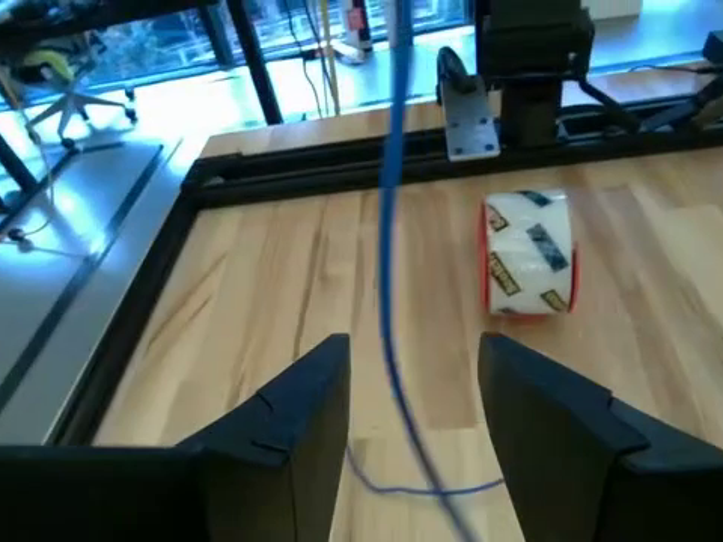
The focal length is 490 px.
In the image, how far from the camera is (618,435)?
0.060m

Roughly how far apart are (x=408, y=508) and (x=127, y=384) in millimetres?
244

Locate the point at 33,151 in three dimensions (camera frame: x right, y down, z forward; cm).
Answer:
(-192.9, -70.5, 283.8)

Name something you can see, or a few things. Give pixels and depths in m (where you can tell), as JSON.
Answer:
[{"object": "cord", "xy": [386, 229]}, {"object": "metal bracket", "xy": [467, 112], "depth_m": 0.545}]

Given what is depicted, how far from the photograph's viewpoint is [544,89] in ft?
1.464

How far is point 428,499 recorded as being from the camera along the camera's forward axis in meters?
0.280

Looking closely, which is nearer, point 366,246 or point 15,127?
point 366,246

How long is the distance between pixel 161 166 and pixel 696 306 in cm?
262.1

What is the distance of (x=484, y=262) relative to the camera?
0.318 metres

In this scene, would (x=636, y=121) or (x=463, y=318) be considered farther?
(x=636, y=121)

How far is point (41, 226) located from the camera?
231.3cm

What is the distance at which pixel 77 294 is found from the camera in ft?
6.171

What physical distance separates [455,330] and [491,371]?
27.7 centimetres

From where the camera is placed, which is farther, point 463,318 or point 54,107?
point 54,107

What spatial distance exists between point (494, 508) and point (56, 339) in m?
1.848

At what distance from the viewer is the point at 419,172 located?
0.505m

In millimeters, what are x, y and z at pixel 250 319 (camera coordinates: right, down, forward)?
(-94, 41, 412)

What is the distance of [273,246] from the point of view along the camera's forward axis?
48.0cm
